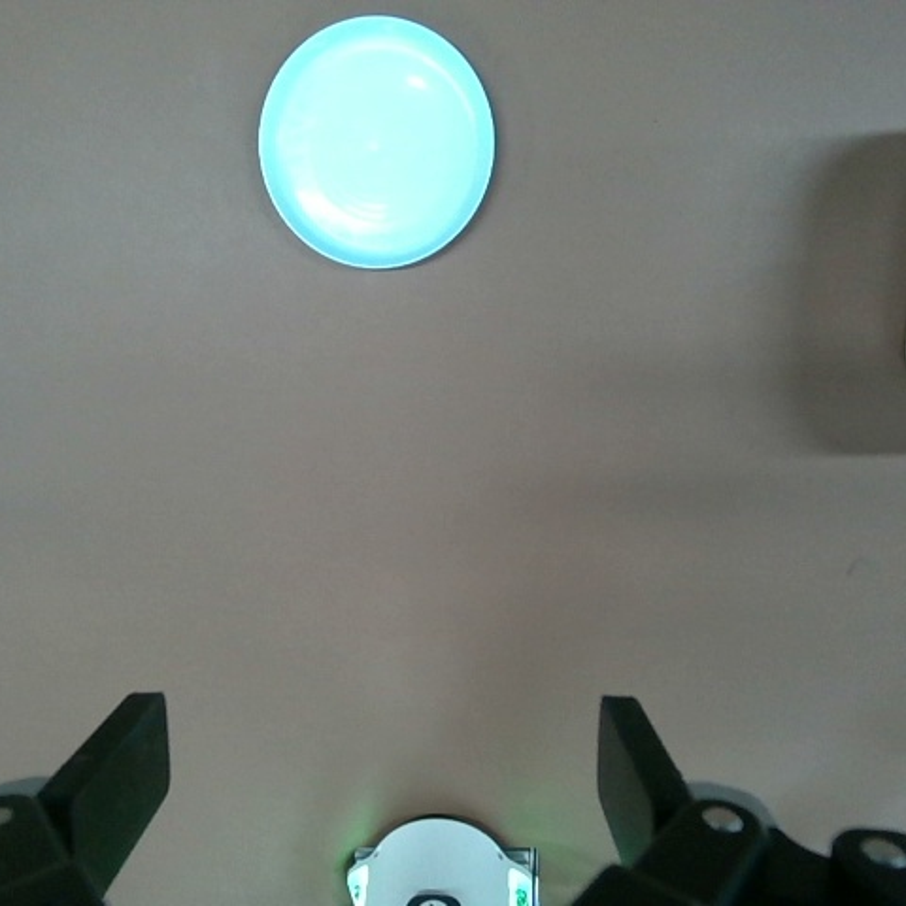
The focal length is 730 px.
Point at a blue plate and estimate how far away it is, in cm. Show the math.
Position in the image: (374, 123)
Opposite edges: (259, 141), (493, 141)
Size in pixels = 493 - 259 = 234 px
Actual size ≈ 18.4 cm
Distance from the camera = focal length * actual size / size in pixels = 730 * 18.4 / 234 = 57.4 cm
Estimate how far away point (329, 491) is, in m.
0.657
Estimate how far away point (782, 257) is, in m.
0.590
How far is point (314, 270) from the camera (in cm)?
61.1
